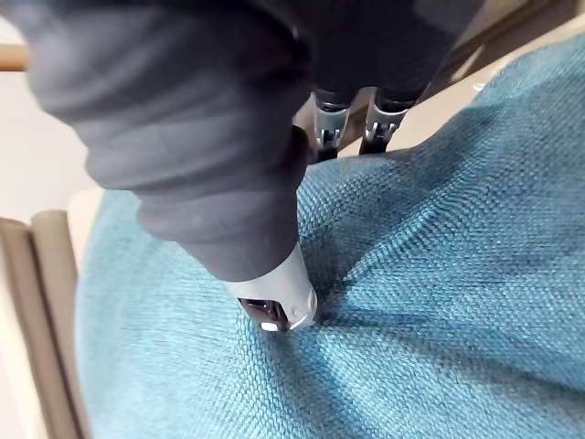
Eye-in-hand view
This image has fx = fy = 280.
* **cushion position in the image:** [438, 301]
